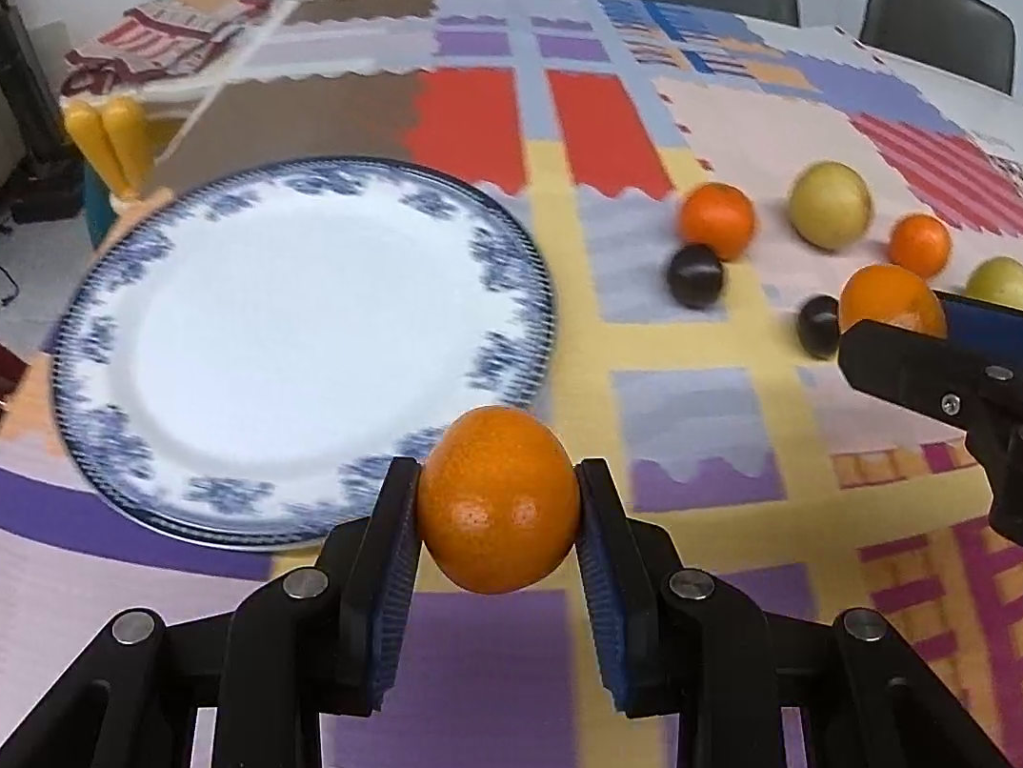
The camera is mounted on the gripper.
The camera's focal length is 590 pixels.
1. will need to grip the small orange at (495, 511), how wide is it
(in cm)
Approximately 3.0 centimetres.
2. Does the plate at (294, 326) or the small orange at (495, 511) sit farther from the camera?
Farther: the plate
